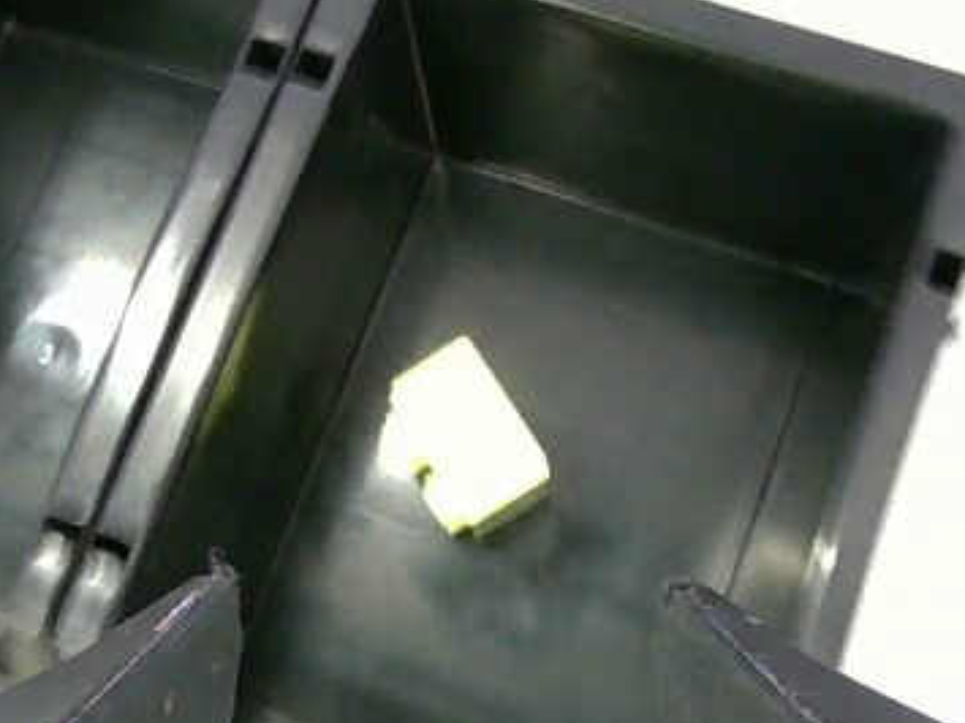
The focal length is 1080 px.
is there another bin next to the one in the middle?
yes, there's another dark bin right beside it on the left.
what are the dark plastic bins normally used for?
holding or sorting things
What's the depth to the yellow brick near (466, 441)?
about 215 mm
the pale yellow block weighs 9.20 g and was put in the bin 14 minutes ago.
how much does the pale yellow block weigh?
it weighs 9.20 g.
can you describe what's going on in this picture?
a gripper is reaching over a dark plastic bin with a small, pale yellow block lying on its floor. another dark bin sits right beside it on the left, and there's a bright white surface off to the right. the tips of two gripper fingers show at the bottom corners.
